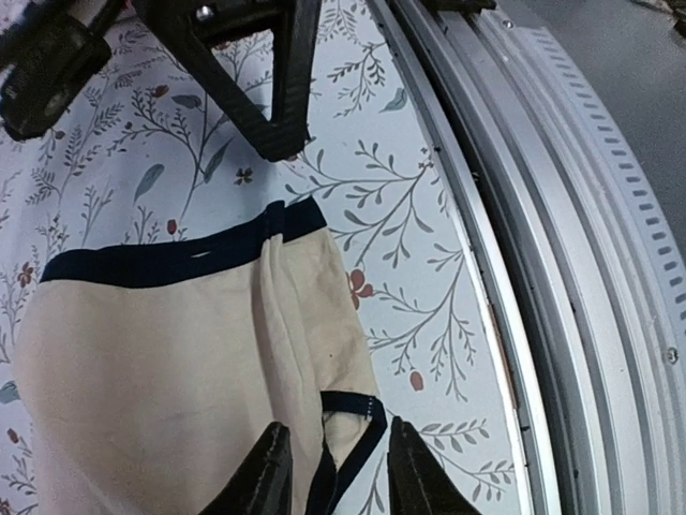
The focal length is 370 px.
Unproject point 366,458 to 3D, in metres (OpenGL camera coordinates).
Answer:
(0.011, -0.084, -0.133)

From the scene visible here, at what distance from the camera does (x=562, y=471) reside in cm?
13.8

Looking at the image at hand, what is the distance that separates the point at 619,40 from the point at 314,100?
36.6 centimetres

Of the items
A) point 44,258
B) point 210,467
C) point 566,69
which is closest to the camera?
point 210,467

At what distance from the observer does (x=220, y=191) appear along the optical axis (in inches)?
7.03

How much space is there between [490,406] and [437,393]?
26 mm

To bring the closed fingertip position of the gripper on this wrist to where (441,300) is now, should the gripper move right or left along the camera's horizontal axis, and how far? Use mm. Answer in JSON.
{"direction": "right", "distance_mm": 46}

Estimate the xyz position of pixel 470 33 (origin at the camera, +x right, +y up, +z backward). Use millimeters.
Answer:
(104, 174, -244)

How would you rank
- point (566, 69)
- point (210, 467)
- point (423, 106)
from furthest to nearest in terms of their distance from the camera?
point (566, 69), point (423, 106), point (210, 467)

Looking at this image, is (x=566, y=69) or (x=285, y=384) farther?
(x=566, y=69)

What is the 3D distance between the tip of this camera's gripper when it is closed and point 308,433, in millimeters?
45

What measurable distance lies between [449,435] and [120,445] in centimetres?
14.3

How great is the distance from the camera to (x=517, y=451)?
13.6cm

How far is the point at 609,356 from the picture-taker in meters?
0.152

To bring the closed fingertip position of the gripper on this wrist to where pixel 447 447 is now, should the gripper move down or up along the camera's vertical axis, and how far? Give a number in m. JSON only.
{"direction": "down", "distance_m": 0.032}

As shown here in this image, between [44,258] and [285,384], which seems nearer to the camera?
[285,384]

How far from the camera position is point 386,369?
0.490 feet

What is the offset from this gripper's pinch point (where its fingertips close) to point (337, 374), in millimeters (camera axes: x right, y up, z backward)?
(-2, 1, -53)

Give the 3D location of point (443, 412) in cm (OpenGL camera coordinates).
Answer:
(4.4, -6.9, -14.2)

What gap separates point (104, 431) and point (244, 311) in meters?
0.086

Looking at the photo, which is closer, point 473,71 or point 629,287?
point 629,287

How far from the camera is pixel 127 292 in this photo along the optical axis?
14.9cm

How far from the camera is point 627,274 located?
0.169 m

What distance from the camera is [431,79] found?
0.230 m

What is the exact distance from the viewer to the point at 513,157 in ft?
0.651

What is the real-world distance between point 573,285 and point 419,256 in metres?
0.088

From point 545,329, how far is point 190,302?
0.171 metres
